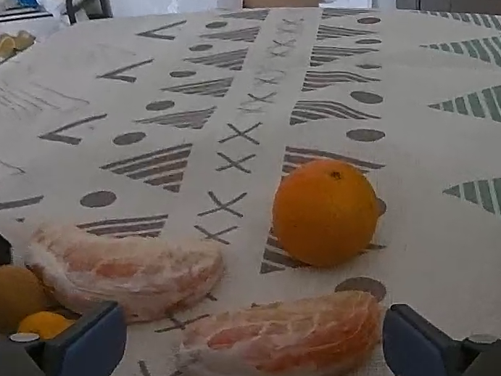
Q1. Direction check: does moving the whole orange at pixel 323,207 to the brown fruit at pixel 13,292 mean going left or right in the image?
A1. left

Q2. which way does the brown fruit at pixel 13,292 move in the image to get to the whole orange at pixel 323,207, up or down?
A2. up

Q3. Is the whole orange at pixel 323,207 narrow enough for gripper fingers that max out at 2 cm? (yes/no)
A3. No.

